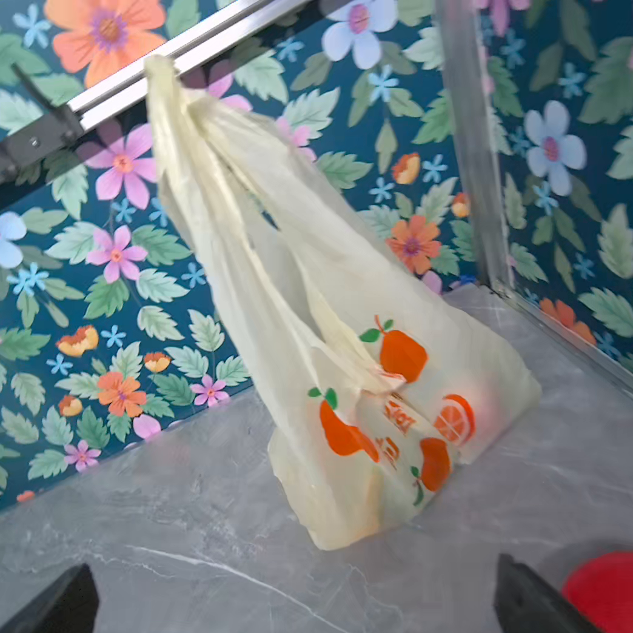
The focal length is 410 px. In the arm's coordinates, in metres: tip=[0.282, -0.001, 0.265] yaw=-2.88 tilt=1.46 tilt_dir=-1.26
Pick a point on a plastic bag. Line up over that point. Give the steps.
Plastic bag: pixel (347, 440)
Spot straight below the gripper: below the image
Error right in the image ≈ -0.012 m
Error up in the image ≈ 0.156 m
Image right, in the arm's axes = (cos(yaw), sin(yaw)) = (cos(-2.88), sin(-2.88)) = (-0.966, -0.259)
Image up, in the arm's axes = (-sin(yaw), cos(yaw)) = (0.259, -0.966)
Move = error right × image right + error up × image up = -0.012 × (-0.966, -0.259) + 0.156 × (0.259, -0.966) = (0.052, -0.148) m
Target = tip + move = (0.282, -0.001) + (0.052, -0.148) = (0.334, -0.149) m
Length of the move = √(0.052² + (-0.148)²) = 0.157 m
Lined up before moving (within 0.02 m)? 0.157 ≥ 0.02, so no
